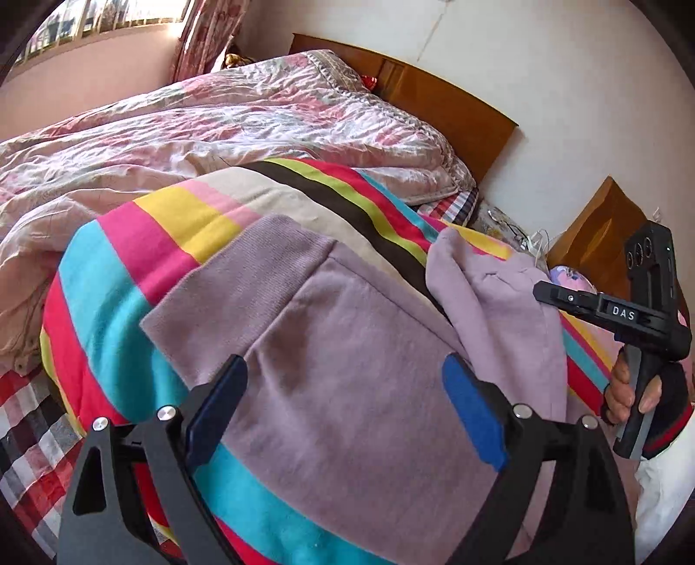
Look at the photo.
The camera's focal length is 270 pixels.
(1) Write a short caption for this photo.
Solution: A lilac garment lies on a colourful striped cloth in a bedroom, with black gripper arms in front.
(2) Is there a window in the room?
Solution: Yes, at the upper left.
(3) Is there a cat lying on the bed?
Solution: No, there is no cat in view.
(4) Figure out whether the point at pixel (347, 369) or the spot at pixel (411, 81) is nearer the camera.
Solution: The point at pixel (347, 369)
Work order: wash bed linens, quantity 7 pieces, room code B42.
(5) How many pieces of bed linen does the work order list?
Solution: 7 pieces
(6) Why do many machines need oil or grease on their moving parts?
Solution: Lubrication cuts friction and wear so the parts move smoothly and last longer.
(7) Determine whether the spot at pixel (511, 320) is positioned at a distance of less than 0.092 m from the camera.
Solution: No
